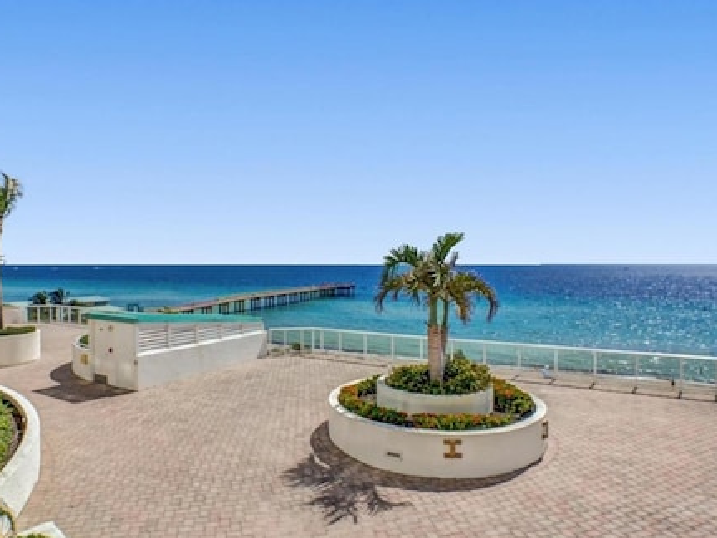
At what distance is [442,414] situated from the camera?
32.5 feet

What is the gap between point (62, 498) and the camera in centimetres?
768

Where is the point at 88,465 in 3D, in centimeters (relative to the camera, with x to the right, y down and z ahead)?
(-462, 337, 885)

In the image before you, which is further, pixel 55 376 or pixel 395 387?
pixel 55 376

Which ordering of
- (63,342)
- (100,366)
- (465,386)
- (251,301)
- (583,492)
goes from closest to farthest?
(583,492) → (465,386) → (100,366) → (63,342) → (251,301)

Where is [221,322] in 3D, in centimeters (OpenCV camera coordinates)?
(-426, 168, 1621)

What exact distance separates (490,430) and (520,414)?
4.49ft

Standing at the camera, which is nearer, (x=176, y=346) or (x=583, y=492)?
(x=583, y=492)

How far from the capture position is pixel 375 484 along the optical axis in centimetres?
853

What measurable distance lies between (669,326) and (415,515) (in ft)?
183

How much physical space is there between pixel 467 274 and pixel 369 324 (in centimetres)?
4311

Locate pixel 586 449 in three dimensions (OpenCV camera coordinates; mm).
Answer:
(4117, 3278, 10014)

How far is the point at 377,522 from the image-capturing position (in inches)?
287

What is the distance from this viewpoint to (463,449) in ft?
28.9

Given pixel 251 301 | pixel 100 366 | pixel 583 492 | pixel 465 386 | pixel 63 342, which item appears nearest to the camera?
pixel 583 492

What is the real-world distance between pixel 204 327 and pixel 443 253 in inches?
324

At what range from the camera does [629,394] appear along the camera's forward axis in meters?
13.7

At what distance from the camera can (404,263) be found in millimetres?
11205

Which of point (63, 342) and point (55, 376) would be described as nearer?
point (55, 376)

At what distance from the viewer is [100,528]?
271 inches

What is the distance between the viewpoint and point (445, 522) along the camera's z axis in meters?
7.37

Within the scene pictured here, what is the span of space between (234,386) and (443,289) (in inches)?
262

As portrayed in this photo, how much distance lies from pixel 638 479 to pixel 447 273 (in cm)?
462
